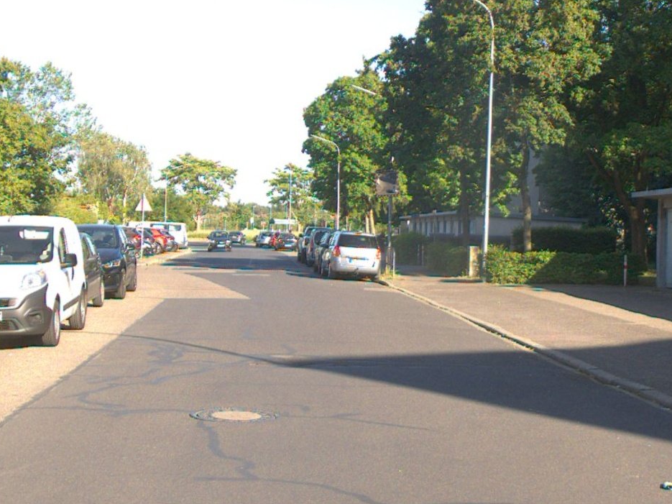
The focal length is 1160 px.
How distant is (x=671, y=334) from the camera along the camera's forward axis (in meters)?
19.4

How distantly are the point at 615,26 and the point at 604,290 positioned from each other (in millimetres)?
11112

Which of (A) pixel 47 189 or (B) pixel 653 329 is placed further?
(A) pixel 47 189

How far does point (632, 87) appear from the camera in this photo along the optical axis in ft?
146

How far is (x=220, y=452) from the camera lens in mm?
8125

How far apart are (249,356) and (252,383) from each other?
291 centimetres

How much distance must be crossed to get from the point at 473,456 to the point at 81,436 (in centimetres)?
294

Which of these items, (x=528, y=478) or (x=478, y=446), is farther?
(x=478, y=446)

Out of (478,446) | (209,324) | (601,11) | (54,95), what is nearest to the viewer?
(478,446)

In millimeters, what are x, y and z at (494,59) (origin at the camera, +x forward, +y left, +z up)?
(36438, -4985, 5760)

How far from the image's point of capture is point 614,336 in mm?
19362

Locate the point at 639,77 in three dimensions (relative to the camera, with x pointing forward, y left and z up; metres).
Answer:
(39.13, -10.21, 5.60)

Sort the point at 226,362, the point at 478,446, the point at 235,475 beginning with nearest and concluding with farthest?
the point at 235,475
the point at 478,446
the point at 226,362

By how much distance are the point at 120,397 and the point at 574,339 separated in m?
10.0

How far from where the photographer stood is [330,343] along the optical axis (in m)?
16.6

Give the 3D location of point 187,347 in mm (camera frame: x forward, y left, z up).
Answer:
(15606, 1990, -1227)

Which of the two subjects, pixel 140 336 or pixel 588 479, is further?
pixel 140 336

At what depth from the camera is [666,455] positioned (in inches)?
341

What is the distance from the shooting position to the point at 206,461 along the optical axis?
776 cm

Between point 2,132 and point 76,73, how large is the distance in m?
8.67

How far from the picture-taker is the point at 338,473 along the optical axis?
7.54m

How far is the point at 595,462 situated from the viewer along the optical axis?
8.24 metres

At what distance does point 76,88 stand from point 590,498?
2380 inches
